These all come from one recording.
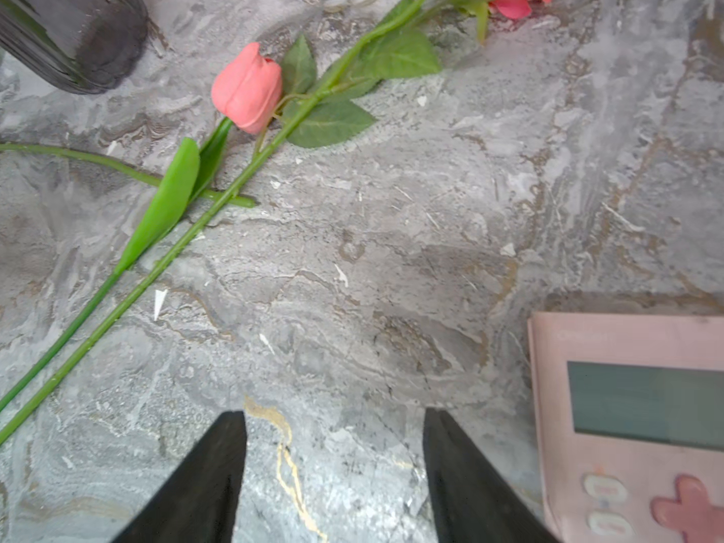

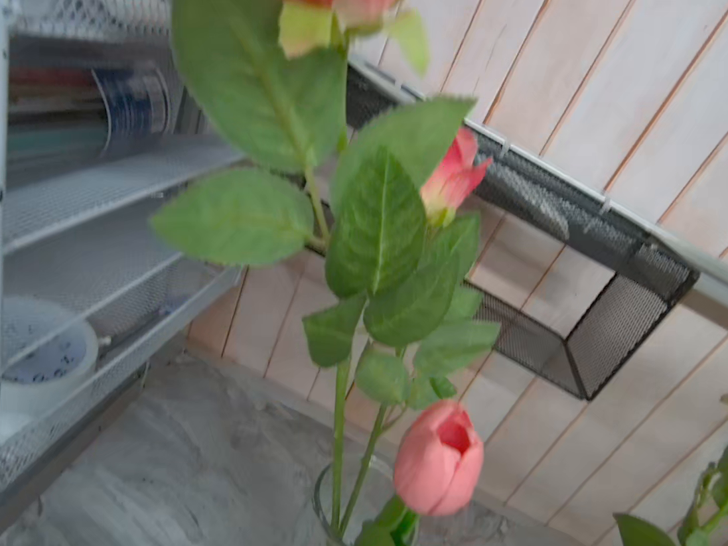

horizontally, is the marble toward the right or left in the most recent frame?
Left

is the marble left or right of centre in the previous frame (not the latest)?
Right

